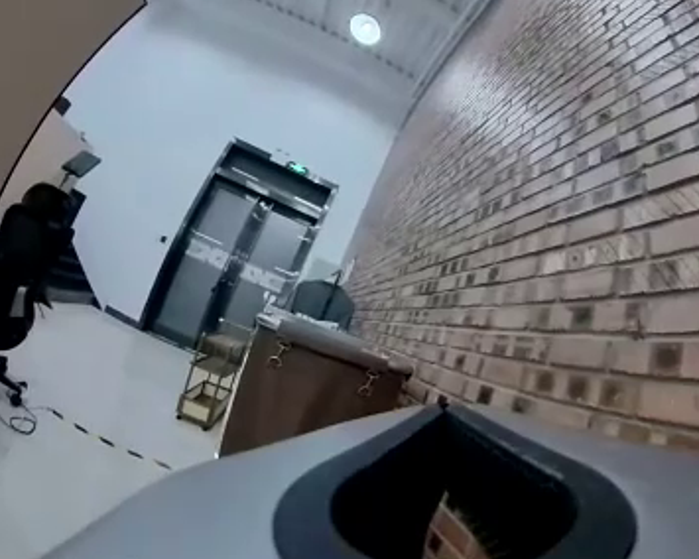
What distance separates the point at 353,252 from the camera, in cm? Roughly 357.5 cm
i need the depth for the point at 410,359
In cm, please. Roughly 99.1 cm
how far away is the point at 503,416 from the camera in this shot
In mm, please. Roughly 90 mm
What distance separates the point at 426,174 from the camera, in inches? Roughly 70.4 in
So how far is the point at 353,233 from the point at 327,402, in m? Roughly 4.005 m
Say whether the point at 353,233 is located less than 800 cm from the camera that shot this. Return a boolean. True
